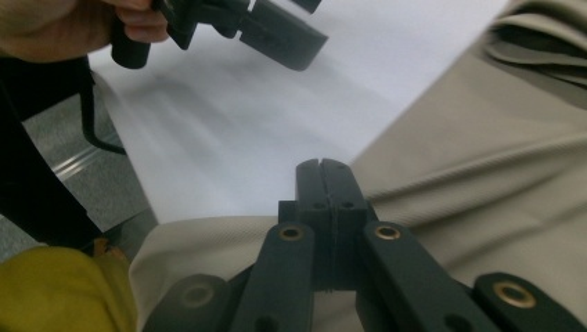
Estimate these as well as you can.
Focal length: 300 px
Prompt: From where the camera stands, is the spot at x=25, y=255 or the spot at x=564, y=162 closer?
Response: the spot at x=564, y=162

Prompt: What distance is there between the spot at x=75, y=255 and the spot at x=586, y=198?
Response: 359 mm

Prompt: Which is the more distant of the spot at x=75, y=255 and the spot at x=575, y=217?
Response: the spot at x=75, y=255

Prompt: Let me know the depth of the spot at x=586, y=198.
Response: 141 mm

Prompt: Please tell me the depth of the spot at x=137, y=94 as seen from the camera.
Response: 234 mm

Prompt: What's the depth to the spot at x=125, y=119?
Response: 220 mm

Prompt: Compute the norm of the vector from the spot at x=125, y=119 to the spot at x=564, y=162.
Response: 271 mm

